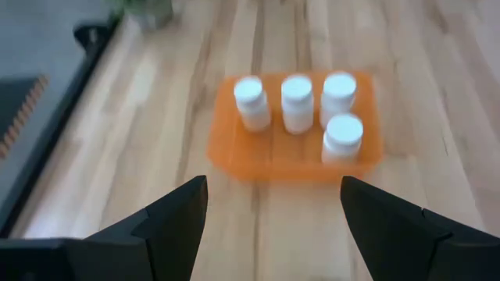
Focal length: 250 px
How far back from the lens is the pill bottle located at (251, 97)?
I'd say 32.7 centimetres.
Which direction, left or right, aligns the end effector with the pill bottle located at (251, 97)?
I'm going with left.
